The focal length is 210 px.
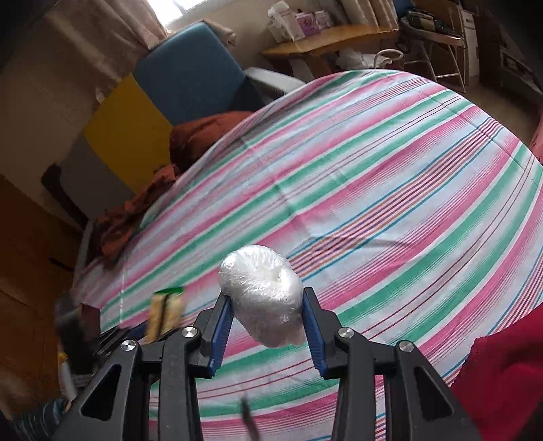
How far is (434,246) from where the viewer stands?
0.148 meters

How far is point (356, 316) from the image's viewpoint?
158 mm

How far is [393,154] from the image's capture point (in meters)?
0.210

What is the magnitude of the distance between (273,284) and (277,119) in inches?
13.75

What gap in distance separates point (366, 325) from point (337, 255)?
72 mm

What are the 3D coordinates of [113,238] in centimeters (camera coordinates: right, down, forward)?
(-35.2, 0.4, 38.5)

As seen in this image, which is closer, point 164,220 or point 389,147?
point 389,147

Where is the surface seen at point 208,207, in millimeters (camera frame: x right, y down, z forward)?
(-92, -46, 319)

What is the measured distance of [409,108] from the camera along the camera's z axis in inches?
8.98

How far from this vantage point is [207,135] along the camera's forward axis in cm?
50.5

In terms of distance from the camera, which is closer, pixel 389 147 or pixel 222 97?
pixel 389 147

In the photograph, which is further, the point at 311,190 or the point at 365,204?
the point at 311,190

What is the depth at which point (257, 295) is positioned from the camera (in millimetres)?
103

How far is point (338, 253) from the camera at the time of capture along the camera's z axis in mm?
193

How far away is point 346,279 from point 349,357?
125mm

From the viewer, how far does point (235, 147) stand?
368 millimetres

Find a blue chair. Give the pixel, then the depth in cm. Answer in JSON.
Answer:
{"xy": [189, 78], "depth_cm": 62.5}

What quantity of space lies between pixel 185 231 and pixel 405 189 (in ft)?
1.037
